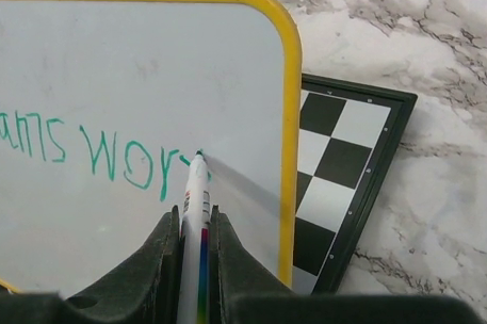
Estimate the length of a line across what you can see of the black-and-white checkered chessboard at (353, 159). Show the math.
Actual span ≈ 15.0 cm
Edge pixels: (346, 268), (359, 84)
Span in pixels = √((359 − 346)² + (268 − 84)²) = 184 px
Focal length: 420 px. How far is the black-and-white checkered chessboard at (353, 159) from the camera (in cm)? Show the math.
Depth = focal length × actual span / span in pixels = 420 × 15.0 / 184 = 34.2 cm
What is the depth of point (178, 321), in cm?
9.5
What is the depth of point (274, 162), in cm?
18.2
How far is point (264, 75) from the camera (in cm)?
16.7
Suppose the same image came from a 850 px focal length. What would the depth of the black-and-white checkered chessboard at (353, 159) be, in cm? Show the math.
Depth = focal length × actual span / span in pixels = 850 × 15.0 / 184 = 69.3 cm
